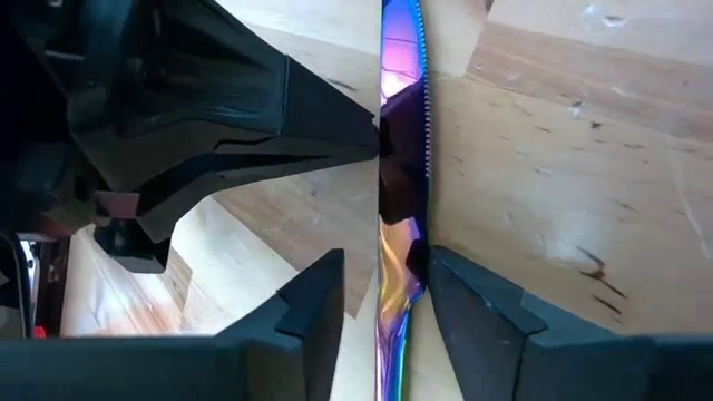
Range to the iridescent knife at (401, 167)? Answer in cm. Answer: 11.0
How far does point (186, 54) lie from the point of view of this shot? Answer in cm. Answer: 8.6
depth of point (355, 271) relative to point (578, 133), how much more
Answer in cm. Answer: 3.9
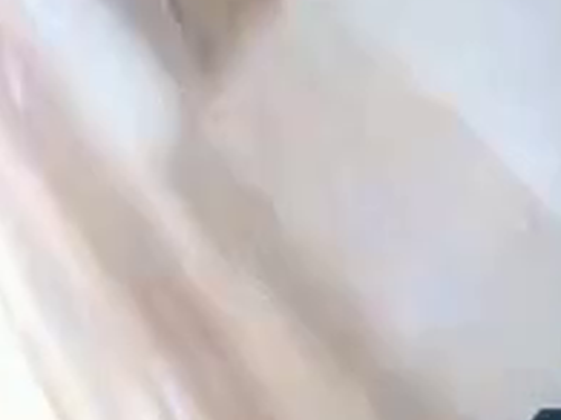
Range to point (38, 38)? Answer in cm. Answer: 18.2
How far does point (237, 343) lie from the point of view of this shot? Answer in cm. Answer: 14.2
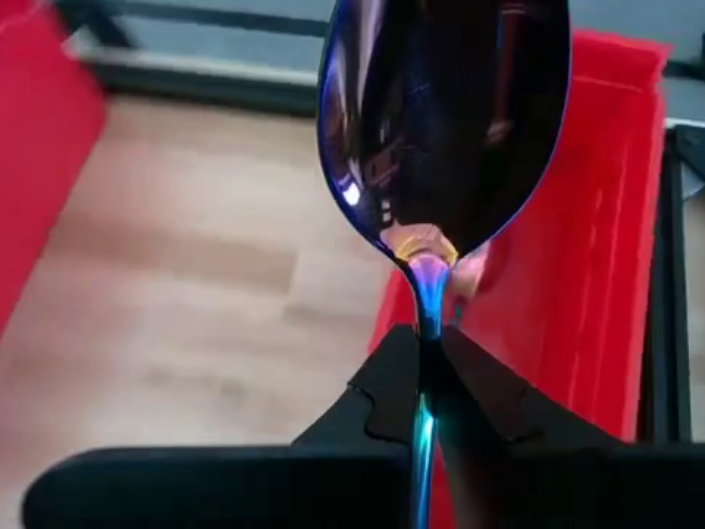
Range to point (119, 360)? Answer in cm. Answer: 29.9
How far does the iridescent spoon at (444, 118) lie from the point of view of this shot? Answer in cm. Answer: 10.3
